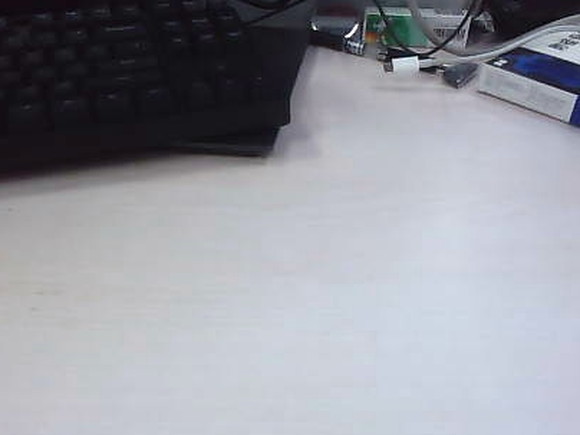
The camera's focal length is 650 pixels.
**Which one's nearer, the small white-and-blue box at (574, 69) or the black keyboard at (42, 69)?**
The black keyboard.

**Which one's nearer, the point at (250, 220) or the point at (99, 48)?**
The point at (250, 220).

**Which one's nearer, the point at (503, 115) or the point at (530, 348)?**
The point at (530, 348).

**Which one's nearer, the point at (355, 381) or the point at (346, 39)?**
The point at (355, 381).

**distance from camera to the point at (38, 118)?**
36.4 cm.

**how far the point at (99, 48) from the point at (355, 381)**
27.1 cm.

